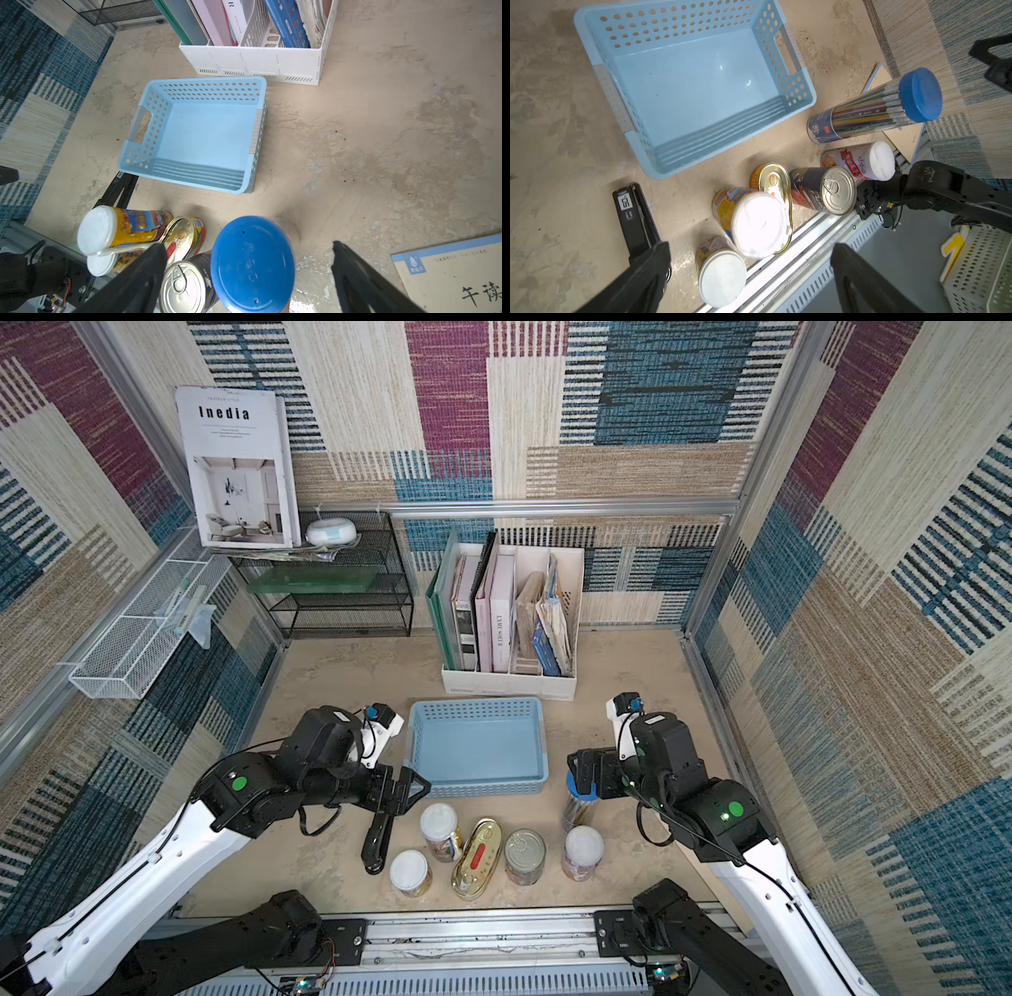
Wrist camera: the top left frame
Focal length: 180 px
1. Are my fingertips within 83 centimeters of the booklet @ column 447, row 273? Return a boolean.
true
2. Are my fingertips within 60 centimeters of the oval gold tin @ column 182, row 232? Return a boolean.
true
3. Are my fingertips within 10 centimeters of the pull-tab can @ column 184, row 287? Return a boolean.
false
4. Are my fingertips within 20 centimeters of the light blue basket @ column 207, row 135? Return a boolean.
false
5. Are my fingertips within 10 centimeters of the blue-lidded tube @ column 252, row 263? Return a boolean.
true
